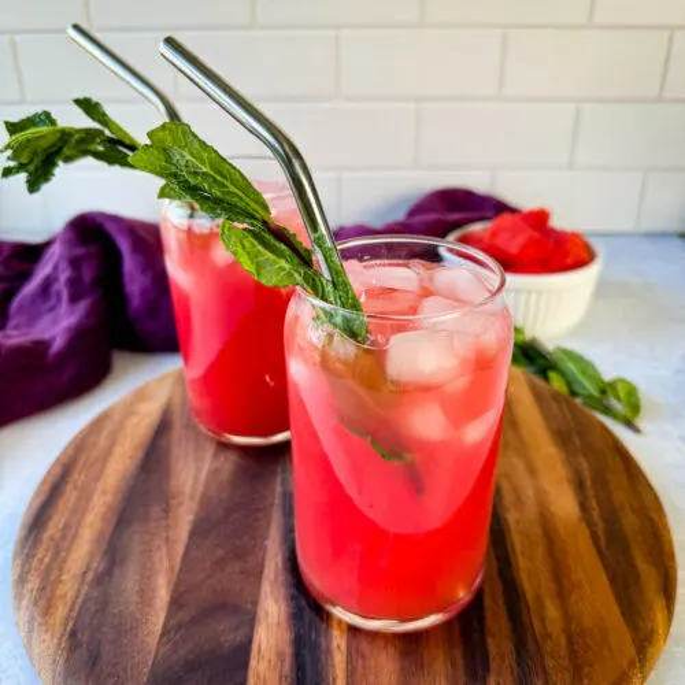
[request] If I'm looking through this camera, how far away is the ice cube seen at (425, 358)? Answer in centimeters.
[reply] Maybe 39.5 cm.
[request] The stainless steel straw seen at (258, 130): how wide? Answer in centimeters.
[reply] 0.6 cm, roughly.
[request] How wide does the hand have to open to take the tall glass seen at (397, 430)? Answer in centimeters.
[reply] 7.4 cm wide.
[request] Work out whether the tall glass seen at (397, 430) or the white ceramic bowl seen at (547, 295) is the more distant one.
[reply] The white ceramic bowl is further.
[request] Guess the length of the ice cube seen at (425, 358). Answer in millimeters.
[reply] Around 28 mm, longest side.
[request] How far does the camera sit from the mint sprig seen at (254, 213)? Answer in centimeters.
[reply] Looks like 39.5 cm.
